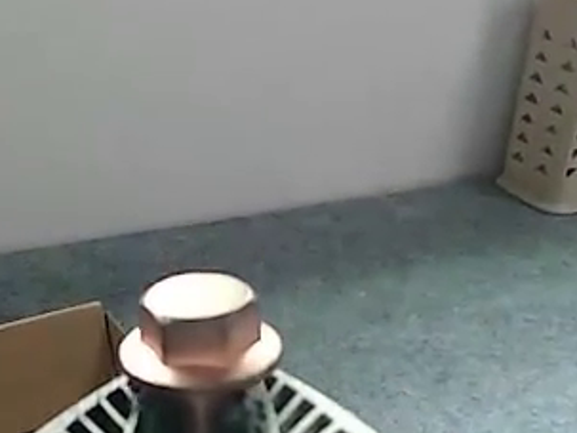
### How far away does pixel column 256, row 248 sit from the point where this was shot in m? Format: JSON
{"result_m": 0.557}

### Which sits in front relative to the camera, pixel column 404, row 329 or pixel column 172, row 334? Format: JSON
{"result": "pixel column 172, row 334"}

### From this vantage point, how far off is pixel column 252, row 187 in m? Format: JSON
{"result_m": 0.603}

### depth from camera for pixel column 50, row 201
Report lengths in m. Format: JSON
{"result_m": 0.525}

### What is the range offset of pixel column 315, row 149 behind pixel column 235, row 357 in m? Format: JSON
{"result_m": 0.500}

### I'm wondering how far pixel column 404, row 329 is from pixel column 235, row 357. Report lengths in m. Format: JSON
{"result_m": 0.385}

